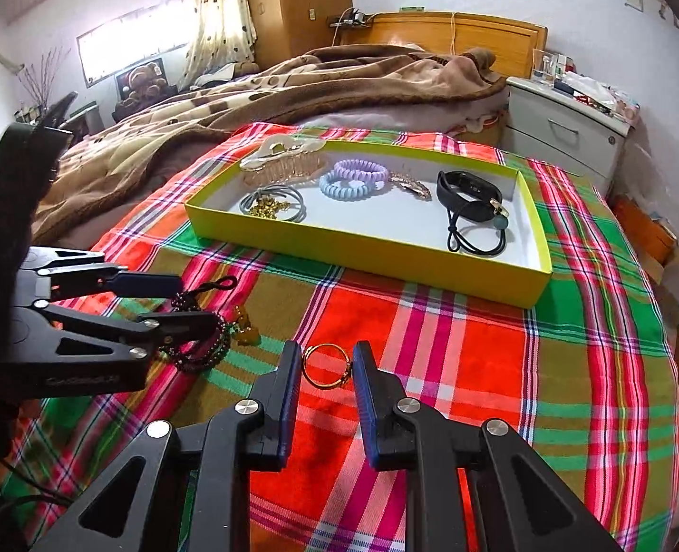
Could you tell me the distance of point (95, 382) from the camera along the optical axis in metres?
0.079

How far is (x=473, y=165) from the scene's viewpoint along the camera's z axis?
9.93 inches

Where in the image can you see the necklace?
[202,352]

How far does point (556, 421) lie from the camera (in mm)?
112

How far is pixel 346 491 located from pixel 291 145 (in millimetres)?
304

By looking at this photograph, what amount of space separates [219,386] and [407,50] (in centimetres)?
150.1

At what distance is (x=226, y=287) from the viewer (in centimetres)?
19.3

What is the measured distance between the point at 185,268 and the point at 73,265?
0.092 m

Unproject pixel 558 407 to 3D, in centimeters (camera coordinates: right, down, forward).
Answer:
(12.5, 7.3, 11.8)

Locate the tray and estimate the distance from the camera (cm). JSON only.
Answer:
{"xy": [373, 262], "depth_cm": 18.5}

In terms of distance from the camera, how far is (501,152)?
0.327 m

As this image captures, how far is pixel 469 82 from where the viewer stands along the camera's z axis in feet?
2.205

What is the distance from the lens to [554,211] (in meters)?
0.244

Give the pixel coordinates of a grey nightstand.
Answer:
[564,133]

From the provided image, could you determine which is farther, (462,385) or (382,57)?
(382,57)

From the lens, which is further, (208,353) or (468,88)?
(468,88)

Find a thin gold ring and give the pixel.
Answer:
(323, 366)

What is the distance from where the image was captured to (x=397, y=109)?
587 mm

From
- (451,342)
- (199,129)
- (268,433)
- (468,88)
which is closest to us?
(268,433)

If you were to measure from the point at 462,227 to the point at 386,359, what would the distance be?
13.5 centimetres

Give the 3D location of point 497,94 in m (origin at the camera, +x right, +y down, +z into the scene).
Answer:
(0.491, -0.549, 0.672)
